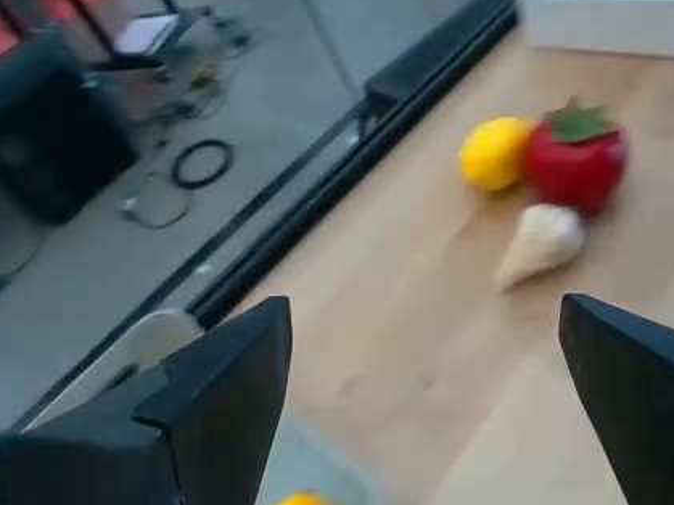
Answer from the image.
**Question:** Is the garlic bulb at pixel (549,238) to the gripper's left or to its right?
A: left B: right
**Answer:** B

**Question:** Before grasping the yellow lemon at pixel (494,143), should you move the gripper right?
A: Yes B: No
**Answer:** A

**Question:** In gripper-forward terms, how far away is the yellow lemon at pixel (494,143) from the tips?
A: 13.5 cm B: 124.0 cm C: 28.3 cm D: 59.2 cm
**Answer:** C

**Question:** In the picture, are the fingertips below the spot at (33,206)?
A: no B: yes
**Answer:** B

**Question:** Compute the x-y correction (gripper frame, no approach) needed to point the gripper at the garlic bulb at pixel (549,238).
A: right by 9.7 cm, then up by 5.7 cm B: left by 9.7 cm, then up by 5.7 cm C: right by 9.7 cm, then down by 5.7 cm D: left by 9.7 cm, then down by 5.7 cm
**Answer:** C

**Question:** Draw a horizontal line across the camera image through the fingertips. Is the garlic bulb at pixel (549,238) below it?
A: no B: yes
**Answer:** A

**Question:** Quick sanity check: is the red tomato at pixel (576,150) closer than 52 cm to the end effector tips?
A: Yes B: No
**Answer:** A

